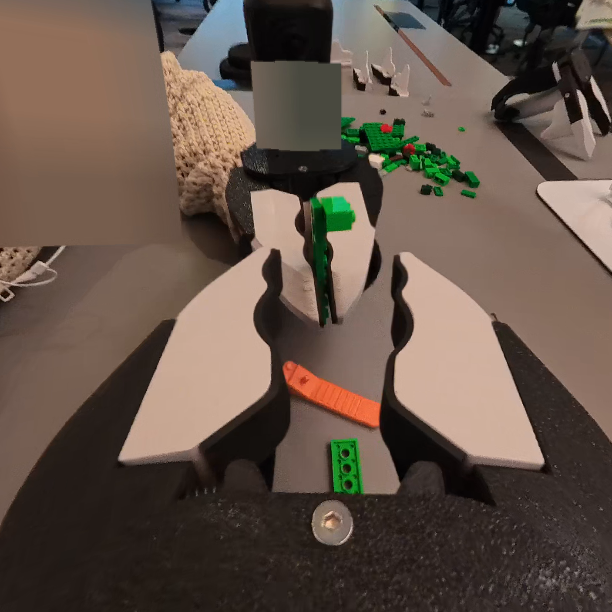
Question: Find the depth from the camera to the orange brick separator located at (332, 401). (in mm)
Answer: 226

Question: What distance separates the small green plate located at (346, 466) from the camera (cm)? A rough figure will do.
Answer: 21

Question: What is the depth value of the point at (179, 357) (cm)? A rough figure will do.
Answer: 8

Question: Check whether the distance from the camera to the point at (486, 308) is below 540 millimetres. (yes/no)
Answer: Yes.

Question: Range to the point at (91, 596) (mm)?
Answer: 48

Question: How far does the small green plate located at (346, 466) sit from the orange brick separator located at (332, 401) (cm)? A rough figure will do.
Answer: 4

